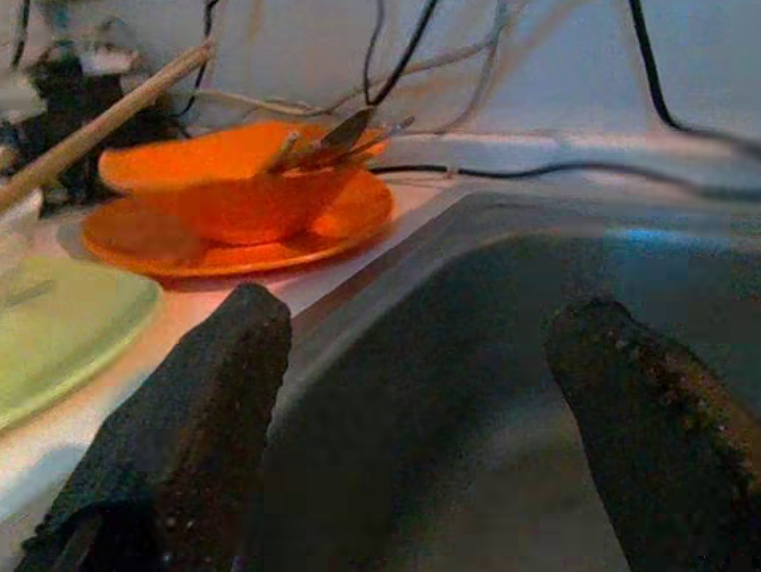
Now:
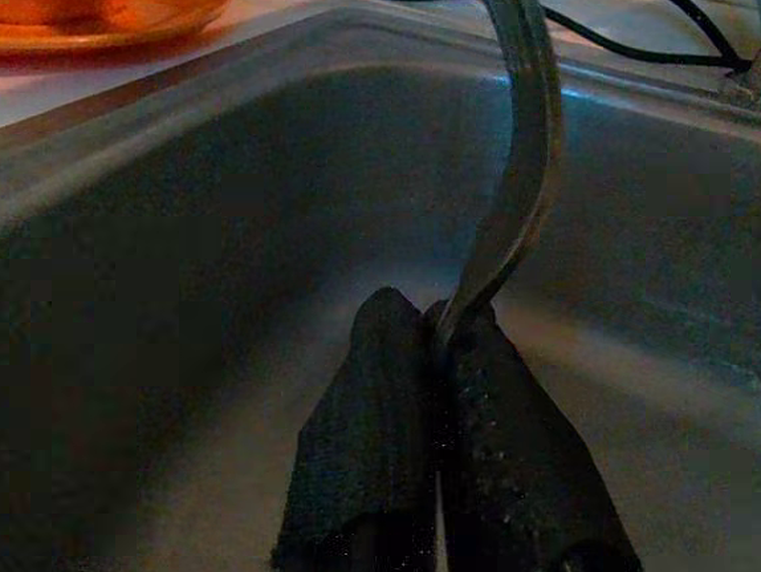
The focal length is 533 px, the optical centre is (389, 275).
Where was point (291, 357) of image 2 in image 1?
[467, 483]
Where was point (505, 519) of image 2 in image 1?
on the gripper
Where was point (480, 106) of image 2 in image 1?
[602, 256]
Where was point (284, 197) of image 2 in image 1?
[455, 347]
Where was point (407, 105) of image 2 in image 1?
[541, 263]
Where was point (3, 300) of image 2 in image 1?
[311, 438]
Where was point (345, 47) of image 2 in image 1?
[485, 225]
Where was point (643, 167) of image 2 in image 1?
out of view
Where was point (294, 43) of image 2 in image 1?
[447, 228]
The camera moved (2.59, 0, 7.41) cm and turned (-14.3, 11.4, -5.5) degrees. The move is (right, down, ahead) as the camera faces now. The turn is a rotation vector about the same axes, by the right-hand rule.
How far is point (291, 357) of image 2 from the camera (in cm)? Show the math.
In image 1: (467, 483)
Lens distortion: small
With the camera's turn undone = (467, 483) rotated by (14.3, -11.4, 5.5) degrees = (346, 341)
Disparity in x = 346 - 291 = 55 px
Pixels from centre = 346 - 389 = -43 px
Depth = (focal length * move right - pixels from centre * move ahead) / disparity = (533 * 2.59 - (-43) * 7.41) / 55 = (1380.47 - (-318.63)) / 55 = 1699.1 / 55 = 30.9 cm
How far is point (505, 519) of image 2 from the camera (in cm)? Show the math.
In image 1: it moves with the camera, so can't triangulate
Depth ~ 5.7 cm
